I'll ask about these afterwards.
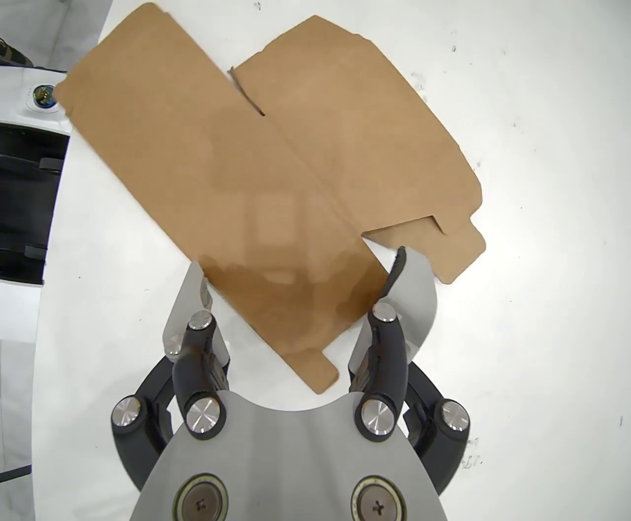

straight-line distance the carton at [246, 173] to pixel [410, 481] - 14 cm
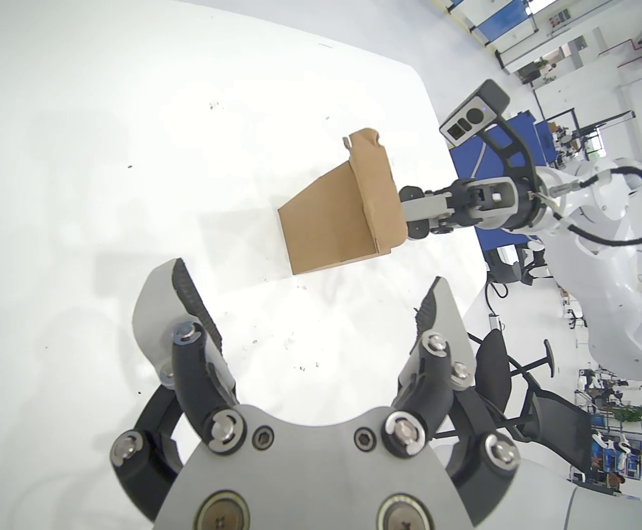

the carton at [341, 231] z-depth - 21 cm
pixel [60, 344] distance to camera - 15 cm
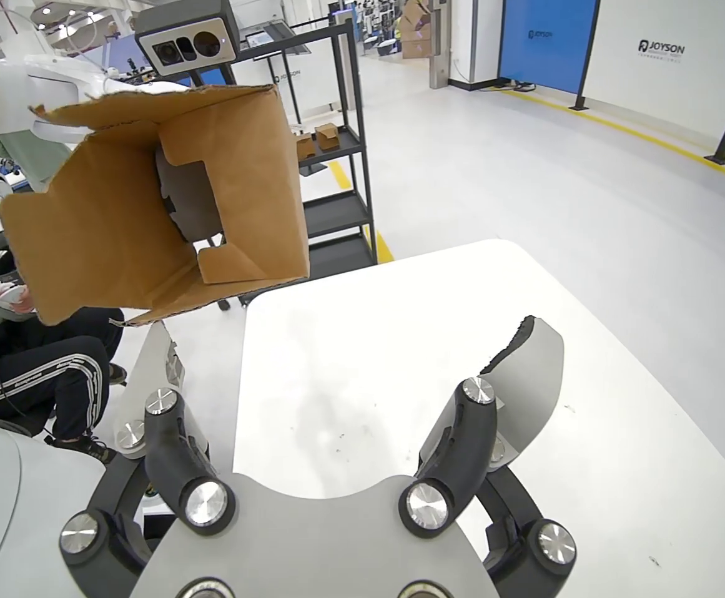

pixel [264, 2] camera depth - 403 cm
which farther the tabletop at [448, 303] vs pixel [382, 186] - pixel [382, 186]
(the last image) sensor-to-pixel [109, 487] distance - 7 cm
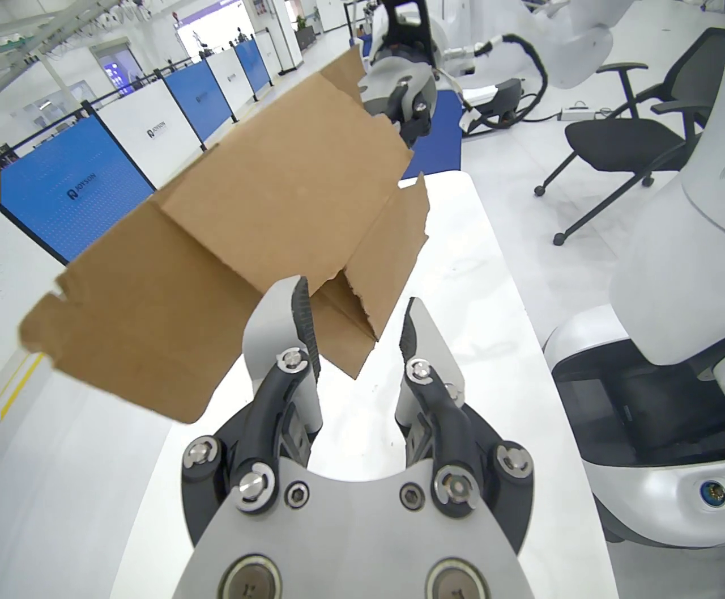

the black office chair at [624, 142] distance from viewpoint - 103 cm
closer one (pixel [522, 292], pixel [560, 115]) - pixel [522, 292]
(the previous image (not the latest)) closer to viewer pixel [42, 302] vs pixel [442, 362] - pixel [42, 302]
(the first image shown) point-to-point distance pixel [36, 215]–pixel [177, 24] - 60 cm
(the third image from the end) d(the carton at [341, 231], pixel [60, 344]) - 22 cm
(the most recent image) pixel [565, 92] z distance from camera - 237 cm
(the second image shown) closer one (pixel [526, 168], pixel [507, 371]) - pixel [526, 168]
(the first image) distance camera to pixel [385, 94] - 13 cm
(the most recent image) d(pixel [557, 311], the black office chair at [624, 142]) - 77 cm
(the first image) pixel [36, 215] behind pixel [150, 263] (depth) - 35 cm
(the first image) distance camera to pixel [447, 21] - 14 cm
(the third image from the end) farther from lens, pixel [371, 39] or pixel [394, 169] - pixel [371, 39]
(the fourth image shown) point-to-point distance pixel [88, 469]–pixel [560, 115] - 391 cm
